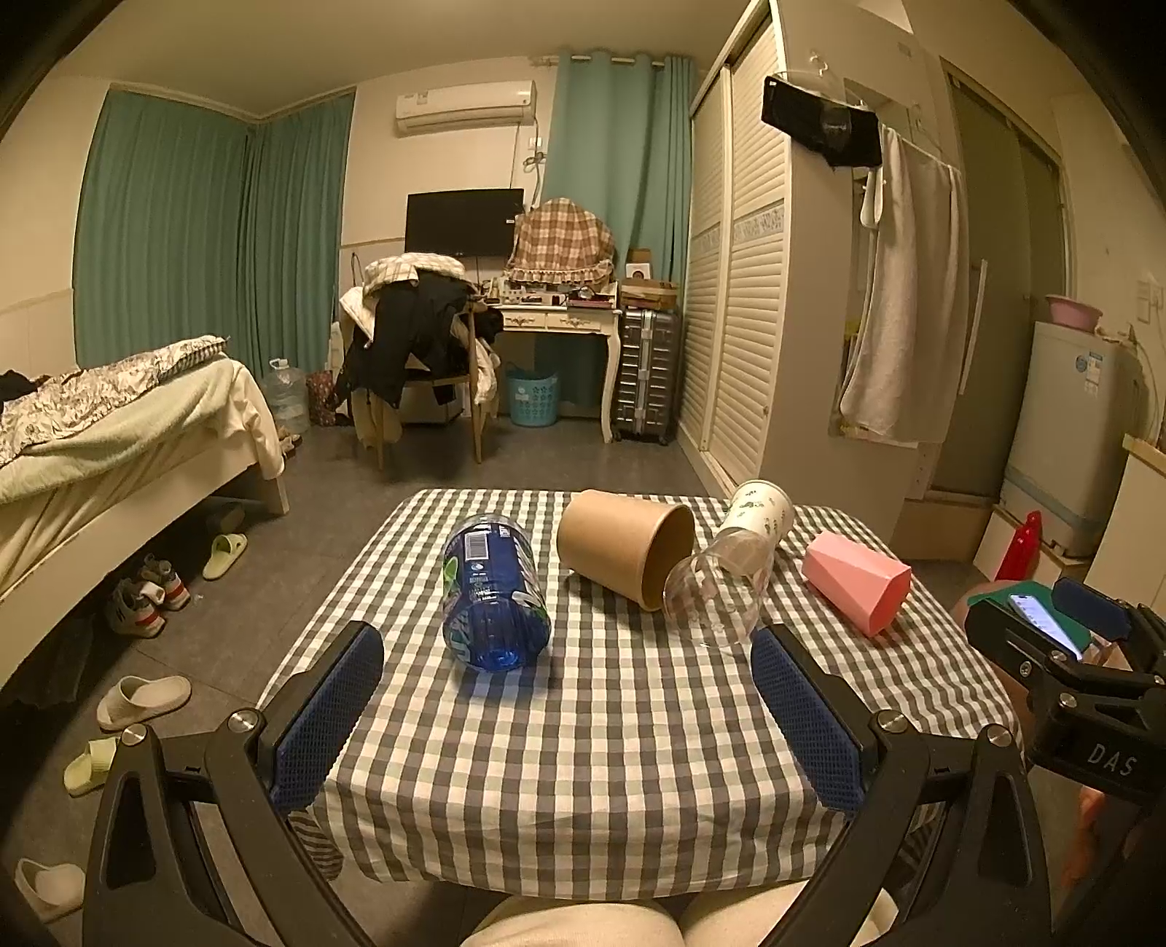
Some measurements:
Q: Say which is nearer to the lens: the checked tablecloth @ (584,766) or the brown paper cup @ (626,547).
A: the checked tablecloth
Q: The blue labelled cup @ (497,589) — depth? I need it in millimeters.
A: 270 millimeters
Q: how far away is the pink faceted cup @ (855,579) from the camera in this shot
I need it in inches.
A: 12.4 inches
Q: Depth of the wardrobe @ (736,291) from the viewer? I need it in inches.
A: 63.7 inches
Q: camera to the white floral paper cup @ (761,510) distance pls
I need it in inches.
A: 15.5 inches
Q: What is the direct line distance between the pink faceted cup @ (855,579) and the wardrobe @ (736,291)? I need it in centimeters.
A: 165.9 centimeters
